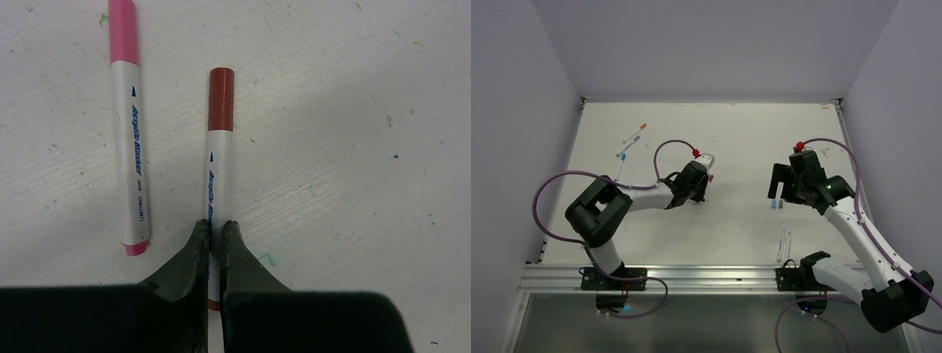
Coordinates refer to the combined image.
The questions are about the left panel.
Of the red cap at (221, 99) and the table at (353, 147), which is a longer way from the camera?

table

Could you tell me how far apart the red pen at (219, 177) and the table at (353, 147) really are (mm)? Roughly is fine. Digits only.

77

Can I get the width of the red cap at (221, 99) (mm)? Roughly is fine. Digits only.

12

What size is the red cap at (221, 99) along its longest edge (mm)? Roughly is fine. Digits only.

30

